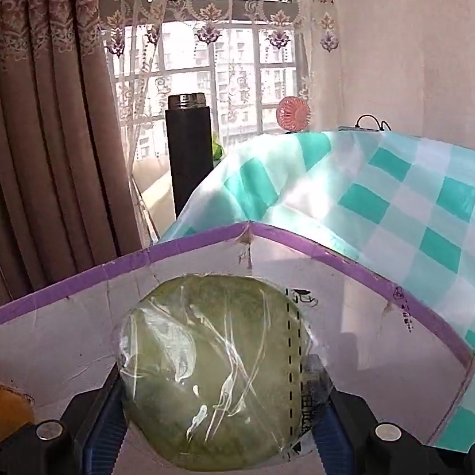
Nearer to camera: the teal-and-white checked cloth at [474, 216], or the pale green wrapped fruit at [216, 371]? the pale green wrapped fruit
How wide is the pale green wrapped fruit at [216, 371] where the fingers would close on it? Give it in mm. approx. 56 mm
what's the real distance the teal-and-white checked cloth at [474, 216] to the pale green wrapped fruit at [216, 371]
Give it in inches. approx. 19.2 in
